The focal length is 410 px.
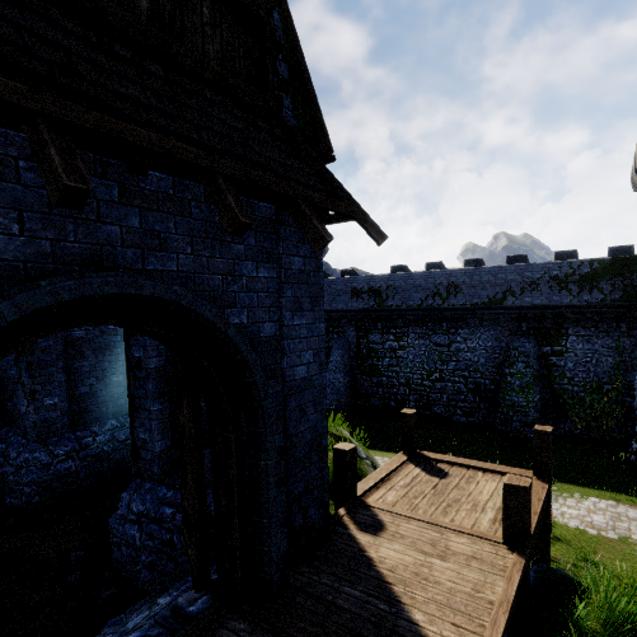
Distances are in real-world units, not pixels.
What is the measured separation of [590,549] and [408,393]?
17715mm

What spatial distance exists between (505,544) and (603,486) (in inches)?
565

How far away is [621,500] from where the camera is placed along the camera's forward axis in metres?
14.9

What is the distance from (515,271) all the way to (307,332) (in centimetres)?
2262

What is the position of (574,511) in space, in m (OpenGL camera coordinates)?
(9.39, -7.11, -14.24)

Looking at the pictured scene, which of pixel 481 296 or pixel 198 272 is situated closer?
pixel 198 272

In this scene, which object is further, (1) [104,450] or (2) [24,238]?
(1) [104,450]

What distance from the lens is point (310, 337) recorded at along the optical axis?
5813 millimetres

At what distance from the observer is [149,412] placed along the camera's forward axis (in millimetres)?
7196

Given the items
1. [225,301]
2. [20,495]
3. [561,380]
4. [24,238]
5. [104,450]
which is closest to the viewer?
[24,238]

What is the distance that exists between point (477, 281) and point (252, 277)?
23.7 m

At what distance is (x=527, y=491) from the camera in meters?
5.57

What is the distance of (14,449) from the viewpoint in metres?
10.4

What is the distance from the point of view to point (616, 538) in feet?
40.7

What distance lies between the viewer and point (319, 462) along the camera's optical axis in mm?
5958

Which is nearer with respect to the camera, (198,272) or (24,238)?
(24,238)

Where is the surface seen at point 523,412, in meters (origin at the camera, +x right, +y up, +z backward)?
(12.03, -5.56, -23.21)

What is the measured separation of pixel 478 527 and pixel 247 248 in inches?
228

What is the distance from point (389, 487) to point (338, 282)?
24661mm

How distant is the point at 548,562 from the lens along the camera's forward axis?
26.4 feet

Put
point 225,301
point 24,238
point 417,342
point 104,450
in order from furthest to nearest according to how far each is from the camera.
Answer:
point 417,342 > point 104,450 > point 225,301 > point 24,238

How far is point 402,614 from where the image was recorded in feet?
14.8

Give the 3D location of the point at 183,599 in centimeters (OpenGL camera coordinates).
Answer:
(-166, -348, -489)
